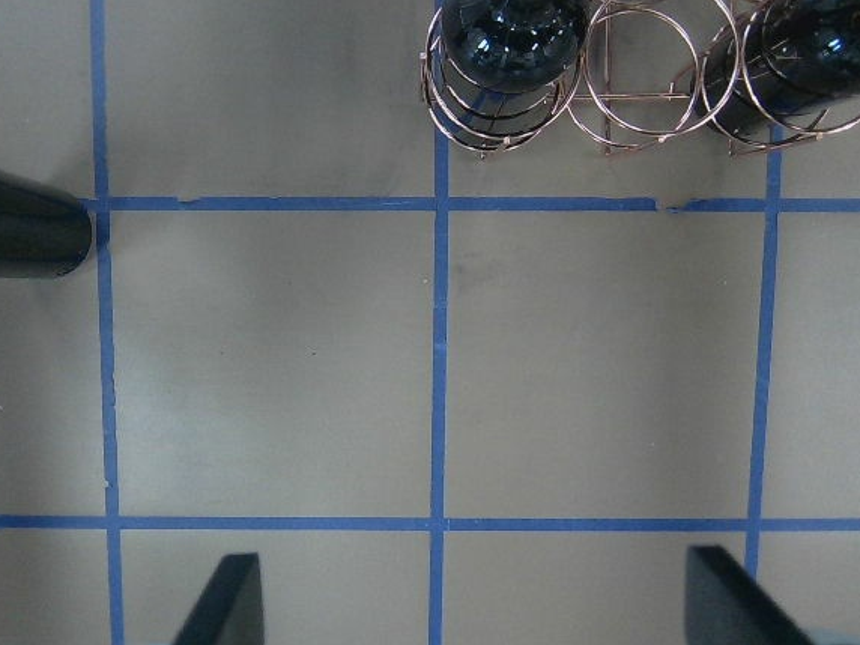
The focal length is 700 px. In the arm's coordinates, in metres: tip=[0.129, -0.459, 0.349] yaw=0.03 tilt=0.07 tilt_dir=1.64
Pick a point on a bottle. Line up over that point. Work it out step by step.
Bottle: pixel (0, 226)
Going straight down, the gripper lands at: (436, 367)
Error right in the picture ~ -0.238 m
Error up in the picture ~ 0.099 m
Picture right, in the arm's axes = (cos(yaw), sin(yaw)) = (cos(0.03), sin(0.03)) = (1.000, 0.030)
Picture up, in the arm's axes = (-sin(yaw), cos(yaw)) = (-0.030, 1.000)
Move = error right * picture right + error up * picture up = -0.238 * (1.000, 0.030) + 0.099 * (-0.030, 1.000) = (-0.241, 0.092) m
Target = tip + move = (0.129, -0.459) + (-0.241, 0.092) = (-0.112, -0.367) m
Length of the move = sqrt((-0.241)**2 + 0.092**2) = 0.258 m
Lined up already (within 0.02 m)? 0.258 >= 0.02, so no
